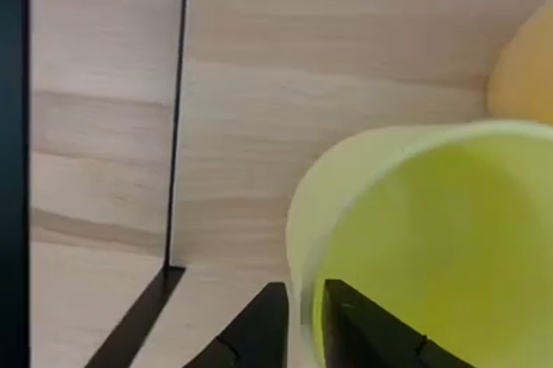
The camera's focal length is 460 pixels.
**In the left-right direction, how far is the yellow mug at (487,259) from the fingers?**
right by 6.8 cm

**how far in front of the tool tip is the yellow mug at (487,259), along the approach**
4.0 cm

